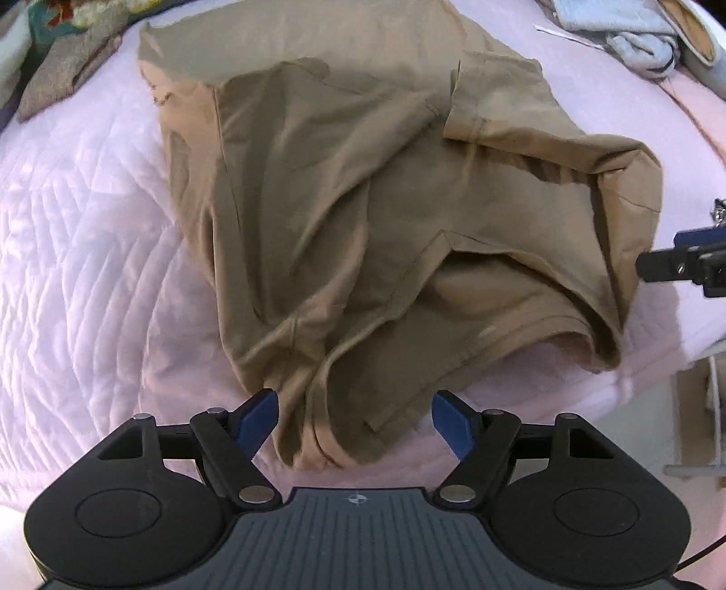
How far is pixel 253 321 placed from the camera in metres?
0.171

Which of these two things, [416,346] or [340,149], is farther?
[340,149]

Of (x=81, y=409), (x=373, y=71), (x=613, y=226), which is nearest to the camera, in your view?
(x=81, y=409)

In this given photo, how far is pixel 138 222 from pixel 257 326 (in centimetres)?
12.7

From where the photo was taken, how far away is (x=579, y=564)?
0.036 meters

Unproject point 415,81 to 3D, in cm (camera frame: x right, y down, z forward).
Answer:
(4.8, -20.3, 24.3)

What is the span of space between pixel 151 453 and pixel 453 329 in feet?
0.522

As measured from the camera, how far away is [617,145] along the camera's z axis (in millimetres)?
160

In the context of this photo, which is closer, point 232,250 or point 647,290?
point 232,250

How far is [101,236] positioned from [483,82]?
343 mm

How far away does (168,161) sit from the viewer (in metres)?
0.206

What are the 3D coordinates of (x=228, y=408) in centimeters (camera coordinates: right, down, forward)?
(-7.0, 4.9, 16.9)

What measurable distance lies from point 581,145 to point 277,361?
0.775ft

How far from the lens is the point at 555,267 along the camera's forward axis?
7.51 inches

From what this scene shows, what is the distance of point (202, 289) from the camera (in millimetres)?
179

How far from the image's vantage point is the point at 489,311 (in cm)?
19.0

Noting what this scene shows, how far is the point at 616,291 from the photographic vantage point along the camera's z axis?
18.6cm

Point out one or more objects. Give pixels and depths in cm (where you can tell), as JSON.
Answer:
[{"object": "pale pink quilted bed", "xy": [76, 253], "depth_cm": 19.0}, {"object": "brown knitted cloth", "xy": [59, 76]}, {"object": "tan T-shirt", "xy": [372, 218], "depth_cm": 19.4}]
